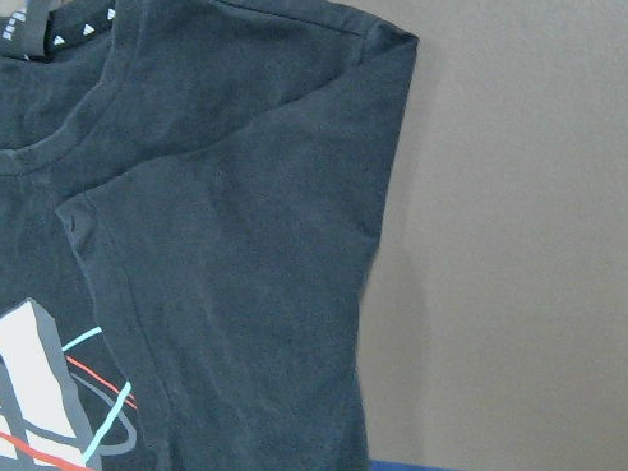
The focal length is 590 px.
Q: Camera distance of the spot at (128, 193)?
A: 0.315 m
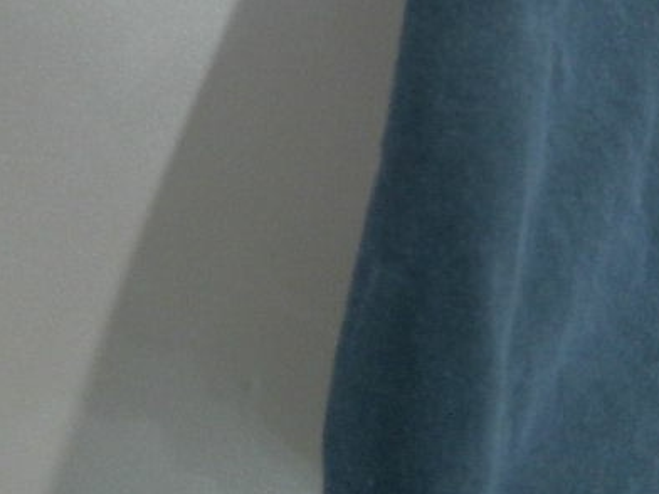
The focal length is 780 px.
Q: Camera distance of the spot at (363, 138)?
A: 0.184 m
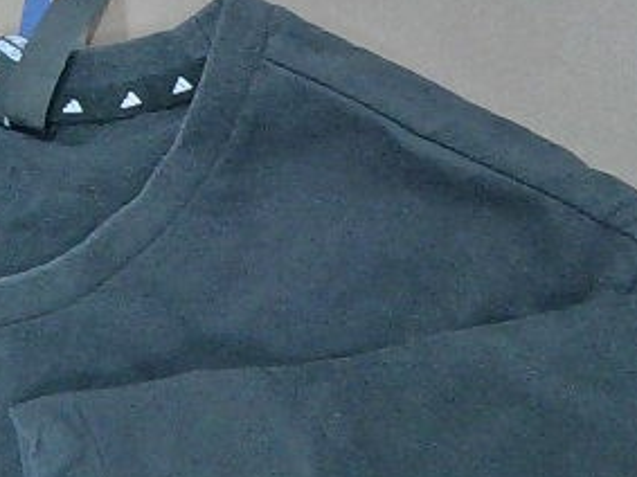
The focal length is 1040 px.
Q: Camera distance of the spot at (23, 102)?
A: 0.335 m
